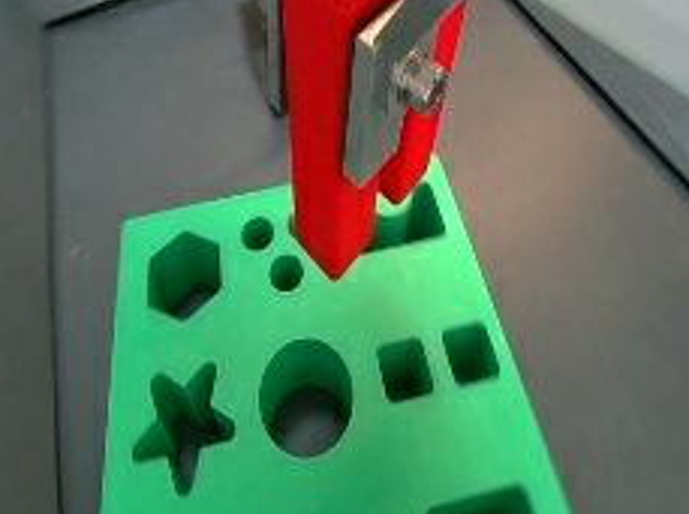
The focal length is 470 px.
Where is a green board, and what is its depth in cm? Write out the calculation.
Pixel: (224, 317)
Endpoints: (112, 378), (519, 378)
Apparent size = 519 − 112 = 407 px
Actual size ≈ 23.1 cm
Distance = focal length × actual size ÷ apparent size = 470 × 23.1 ÷ 407 = 26.7 cm
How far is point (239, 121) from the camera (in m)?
0.448
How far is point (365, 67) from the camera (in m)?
0.112
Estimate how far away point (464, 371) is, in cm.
30.2
